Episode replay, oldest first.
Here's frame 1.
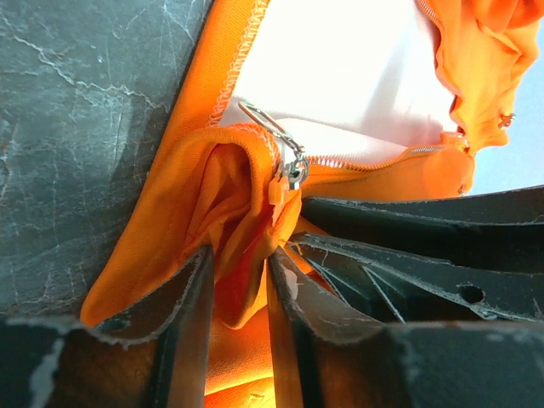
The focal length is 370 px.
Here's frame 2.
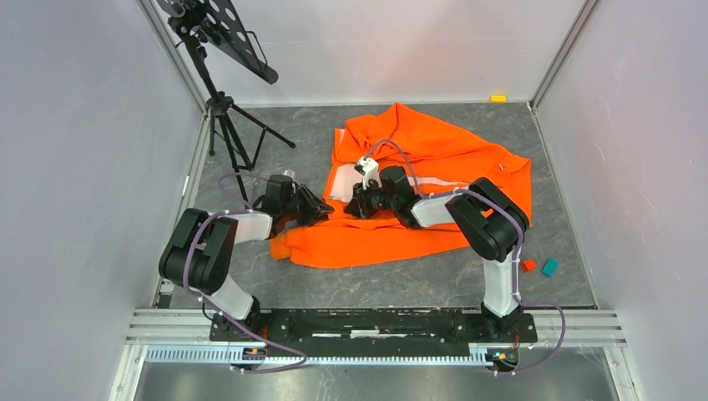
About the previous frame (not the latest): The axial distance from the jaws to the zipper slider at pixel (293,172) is 0.5 inches.
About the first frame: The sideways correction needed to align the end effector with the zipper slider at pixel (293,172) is 0.8 inches to the right.
